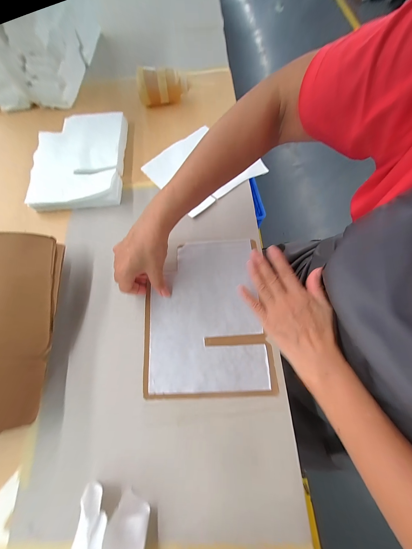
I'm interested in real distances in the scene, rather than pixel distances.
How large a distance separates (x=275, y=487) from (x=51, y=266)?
435 mm

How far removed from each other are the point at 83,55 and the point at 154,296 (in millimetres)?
684

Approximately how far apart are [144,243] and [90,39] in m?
0.649

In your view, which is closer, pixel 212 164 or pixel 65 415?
pixel 212 164

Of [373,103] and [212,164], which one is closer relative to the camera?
[373,103]

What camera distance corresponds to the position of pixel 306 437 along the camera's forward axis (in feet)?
1.226

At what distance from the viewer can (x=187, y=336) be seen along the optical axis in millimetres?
310

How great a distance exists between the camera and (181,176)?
252mm

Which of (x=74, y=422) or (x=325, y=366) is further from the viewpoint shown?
(x=74, y=422)

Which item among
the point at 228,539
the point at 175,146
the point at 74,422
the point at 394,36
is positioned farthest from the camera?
the point at 175,146

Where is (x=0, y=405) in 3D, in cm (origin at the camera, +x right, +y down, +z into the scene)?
(-24.8, 15.8, 23.7)

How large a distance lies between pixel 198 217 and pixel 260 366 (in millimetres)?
276

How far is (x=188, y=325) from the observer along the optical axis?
0.315m

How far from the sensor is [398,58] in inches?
6.41

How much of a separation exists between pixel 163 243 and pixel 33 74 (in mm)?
534

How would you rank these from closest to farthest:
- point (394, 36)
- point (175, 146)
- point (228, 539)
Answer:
point (394, 36) → point (228, 539) → point (175, 146)

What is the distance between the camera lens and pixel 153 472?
255 millimetres

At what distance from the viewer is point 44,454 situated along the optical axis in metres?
0.272

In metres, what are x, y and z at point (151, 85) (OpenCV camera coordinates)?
(-0.122, -0.419, 0.437)

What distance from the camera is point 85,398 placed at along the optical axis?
1.022ft

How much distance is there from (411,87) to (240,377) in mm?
351

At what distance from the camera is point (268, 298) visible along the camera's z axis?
0.284 metres

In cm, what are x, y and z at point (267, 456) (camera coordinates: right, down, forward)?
(8.1, 23.9, 25.9)
